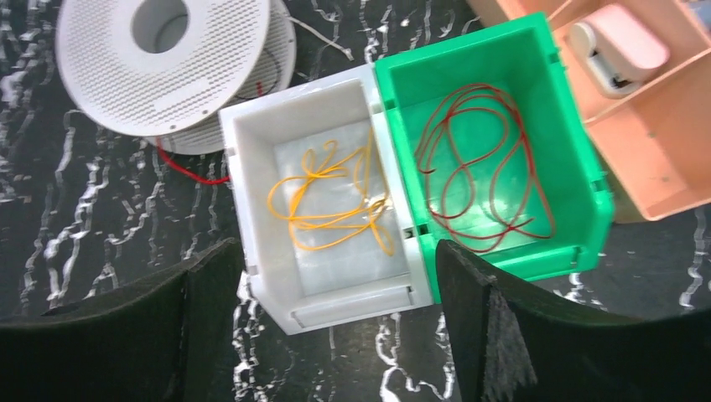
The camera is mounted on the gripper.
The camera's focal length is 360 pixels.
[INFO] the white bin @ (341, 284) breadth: 0.120 m.
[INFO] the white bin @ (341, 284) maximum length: 0.182 m.
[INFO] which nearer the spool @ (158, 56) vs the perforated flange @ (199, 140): The spool.
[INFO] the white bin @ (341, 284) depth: 0.321 m.
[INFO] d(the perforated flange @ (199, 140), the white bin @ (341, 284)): 0.200 m.
